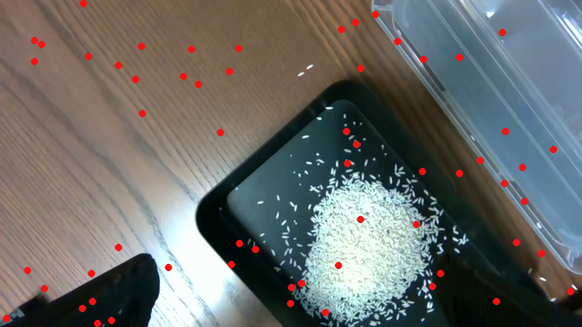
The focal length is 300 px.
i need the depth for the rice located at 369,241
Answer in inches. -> I'd say 11.2 inches.
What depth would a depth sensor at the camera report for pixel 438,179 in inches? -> Its depth is about 10.9 inches.
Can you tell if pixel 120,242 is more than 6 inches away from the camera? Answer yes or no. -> yes
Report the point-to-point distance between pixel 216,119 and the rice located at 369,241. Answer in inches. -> Estimated: 7.4 inches.
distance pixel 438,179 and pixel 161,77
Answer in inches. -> approx 11.2 inches
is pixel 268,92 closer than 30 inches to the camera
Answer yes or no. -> yes
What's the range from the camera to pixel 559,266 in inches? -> Maybe 11.0 inches.
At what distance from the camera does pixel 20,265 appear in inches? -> Somewhere near 12.1 inches.
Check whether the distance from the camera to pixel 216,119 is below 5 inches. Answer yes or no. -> no
